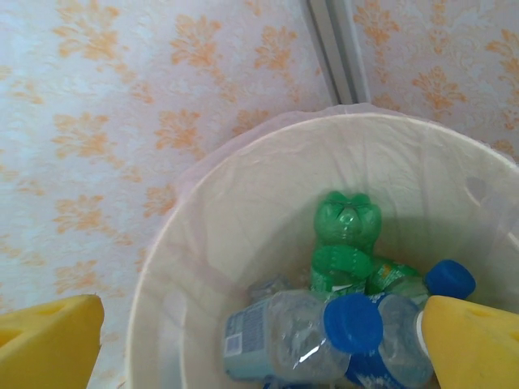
Operator: does the tool need to go right to center on the bin at column 243, row 211
Robot: no
Operator: Is the gripper currently to the right of the green bottle at column 347, row 238, so that it must move left?
Robot: no
Operator: What is the projected distance from the fingertips to the bin at column 243, row 211 along the approach direction?
Robot: 19.7 centimetres
